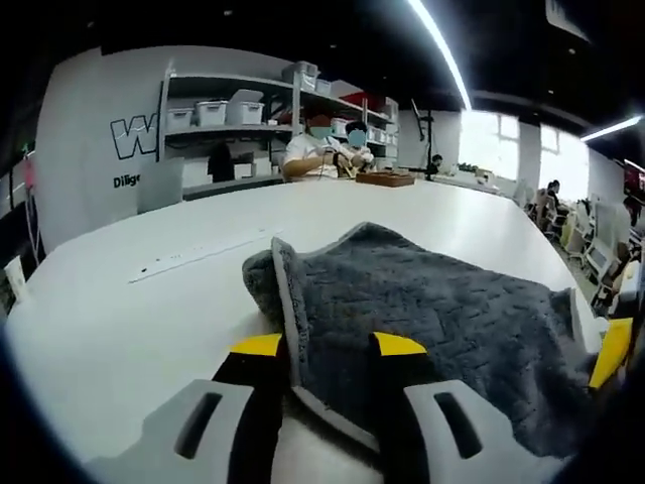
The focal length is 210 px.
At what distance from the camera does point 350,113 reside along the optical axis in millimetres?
3241

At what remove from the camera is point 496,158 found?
12.443ft

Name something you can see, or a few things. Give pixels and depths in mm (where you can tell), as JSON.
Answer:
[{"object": "grey textured towel", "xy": [443, 313], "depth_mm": 154}, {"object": "pale marked strip", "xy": [202, 252], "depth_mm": 296}, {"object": "white table", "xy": [121, 323]}, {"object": "wooden box", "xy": [385, 178], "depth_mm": 1064}]

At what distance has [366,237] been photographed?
0.913 ft

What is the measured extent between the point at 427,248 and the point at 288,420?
31.9cm

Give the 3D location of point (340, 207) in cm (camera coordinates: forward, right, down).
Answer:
(57.8, 3.7, -9.5)

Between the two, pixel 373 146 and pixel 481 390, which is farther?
pixel 373 146

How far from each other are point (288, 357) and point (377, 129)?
4177 millimetres

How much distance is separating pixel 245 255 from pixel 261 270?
16.8 centimetres

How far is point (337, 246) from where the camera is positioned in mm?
261

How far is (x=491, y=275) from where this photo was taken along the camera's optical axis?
19.5cm

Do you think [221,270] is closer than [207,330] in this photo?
No

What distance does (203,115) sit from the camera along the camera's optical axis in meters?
1.418

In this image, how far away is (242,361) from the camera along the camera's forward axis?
76 mm

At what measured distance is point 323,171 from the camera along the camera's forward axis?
4.438 ft

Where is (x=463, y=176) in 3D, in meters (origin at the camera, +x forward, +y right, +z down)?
(2.678, 2.095, -0.995)

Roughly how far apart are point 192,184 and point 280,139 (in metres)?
1.443

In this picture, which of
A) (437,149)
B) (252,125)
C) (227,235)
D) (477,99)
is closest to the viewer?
(227,235)
